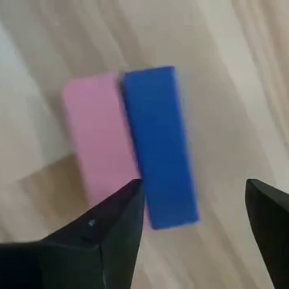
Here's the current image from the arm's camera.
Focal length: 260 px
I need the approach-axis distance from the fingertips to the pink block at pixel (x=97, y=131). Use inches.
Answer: 0.5 inches
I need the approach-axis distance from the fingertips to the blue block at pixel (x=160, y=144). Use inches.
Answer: 0.6 inches
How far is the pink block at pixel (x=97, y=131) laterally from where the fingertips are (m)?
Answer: 0.045 metres to the left
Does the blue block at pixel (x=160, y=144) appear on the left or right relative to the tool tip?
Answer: left
